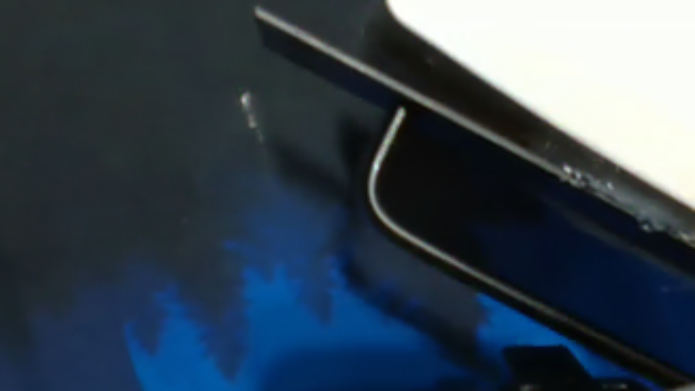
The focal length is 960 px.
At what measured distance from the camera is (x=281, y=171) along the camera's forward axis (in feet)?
1.176

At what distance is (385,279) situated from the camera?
361mm

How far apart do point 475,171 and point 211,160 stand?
99 mm

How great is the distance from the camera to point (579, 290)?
0.367 meters

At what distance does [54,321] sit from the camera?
35.0 cm

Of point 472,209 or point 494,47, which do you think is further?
point 472,209

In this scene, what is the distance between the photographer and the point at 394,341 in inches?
14.21

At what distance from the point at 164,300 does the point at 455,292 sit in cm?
10.8

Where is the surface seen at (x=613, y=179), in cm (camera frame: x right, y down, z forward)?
(5.4, -0.3, 19.3)

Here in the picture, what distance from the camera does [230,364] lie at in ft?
1.167

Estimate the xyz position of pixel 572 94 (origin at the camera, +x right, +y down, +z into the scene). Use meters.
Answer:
(0.043, -0.019, 0.183)

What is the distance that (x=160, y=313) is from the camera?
1.161 feet

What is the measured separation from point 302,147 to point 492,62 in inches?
7.23

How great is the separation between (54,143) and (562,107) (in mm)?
224

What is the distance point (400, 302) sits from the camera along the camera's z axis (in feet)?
1.186

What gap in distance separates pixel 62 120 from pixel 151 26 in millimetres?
47

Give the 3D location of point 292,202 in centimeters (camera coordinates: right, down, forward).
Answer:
(-2.1, 0.3, 35.9)

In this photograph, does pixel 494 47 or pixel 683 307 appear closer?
pixel 494 47

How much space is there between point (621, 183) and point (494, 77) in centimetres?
3.6

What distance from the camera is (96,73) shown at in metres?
0.353
